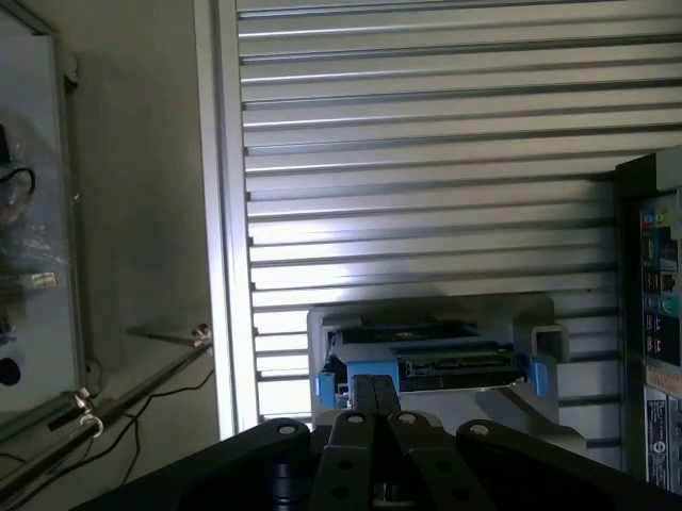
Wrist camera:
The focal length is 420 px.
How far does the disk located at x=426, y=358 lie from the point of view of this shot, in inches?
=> roughly 8.6in
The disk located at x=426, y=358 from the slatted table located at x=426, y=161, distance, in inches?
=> roughly 8.0in
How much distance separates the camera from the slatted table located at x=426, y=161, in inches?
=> roughly 14.4in
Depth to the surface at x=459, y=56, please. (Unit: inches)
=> roughly 14.3in
